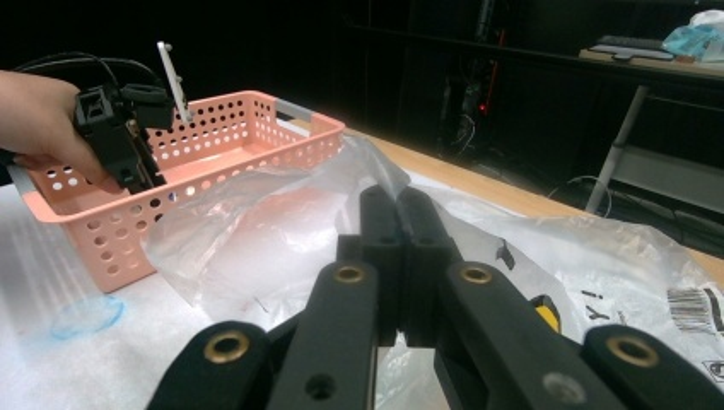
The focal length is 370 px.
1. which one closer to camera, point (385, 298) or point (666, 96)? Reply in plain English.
Point (385, 298) is in front.
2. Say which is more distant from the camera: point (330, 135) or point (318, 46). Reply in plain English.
It would be point (318, 46).
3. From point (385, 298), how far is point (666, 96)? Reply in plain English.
Best guess: 1.61 meters.
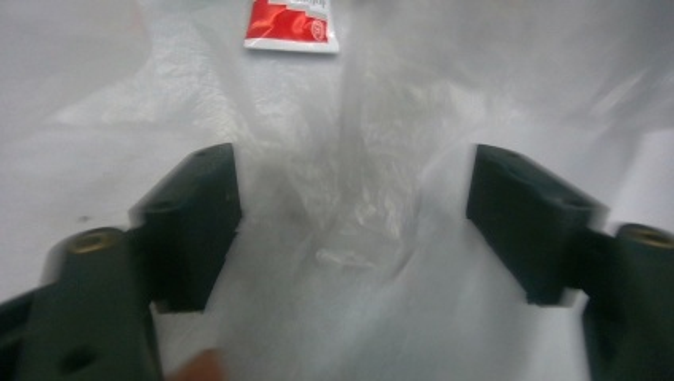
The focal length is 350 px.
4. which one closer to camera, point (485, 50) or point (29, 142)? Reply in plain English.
Point (29, 142) is in front.
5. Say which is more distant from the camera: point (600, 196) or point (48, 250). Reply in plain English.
It would be point (600, 196).
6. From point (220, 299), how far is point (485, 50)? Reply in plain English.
Best guess: 0.14 meters.
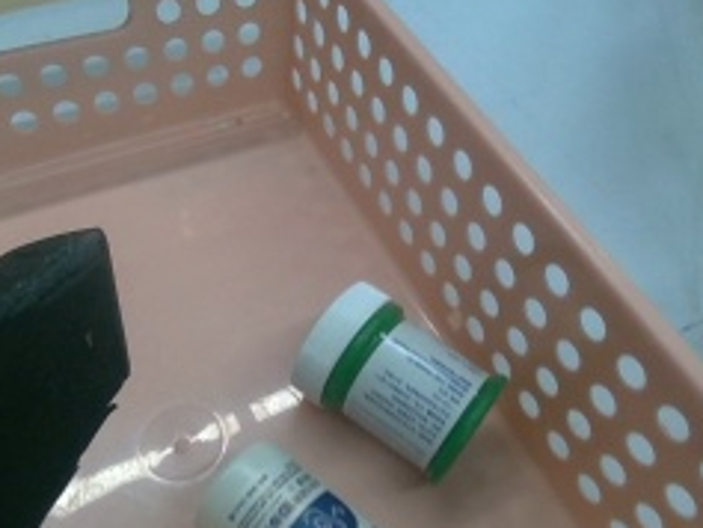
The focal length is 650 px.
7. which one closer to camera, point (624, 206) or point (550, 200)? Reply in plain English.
Point (550, 200) is in front.
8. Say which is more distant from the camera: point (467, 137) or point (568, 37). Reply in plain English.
It would be point (568, 37).
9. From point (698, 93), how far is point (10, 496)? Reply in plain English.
Best guess: 0.35 meters.
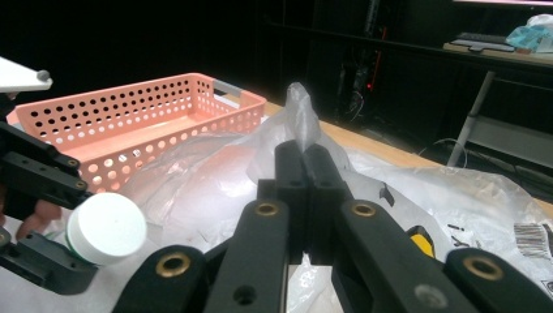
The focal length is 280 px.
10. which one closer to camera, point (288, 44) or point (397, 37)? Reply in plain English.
Point (288, 44) is in front.
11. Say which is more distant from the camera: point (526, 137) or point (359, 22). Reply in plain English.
It would be point (359, 22).
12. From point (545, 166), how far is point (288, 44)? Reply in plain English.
Best guess: 1.32 meters.
